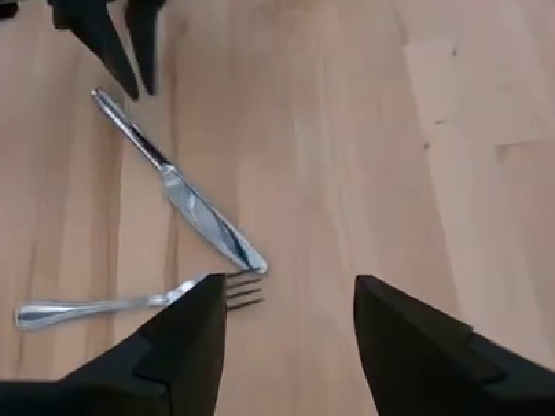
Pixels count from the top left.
measured depth of point (345, 364): 28.6 cm.
distance camera to point (480, 264): 30.0 cm.
true distance point (107, 251) to point (331, 102): 20.9 cm.
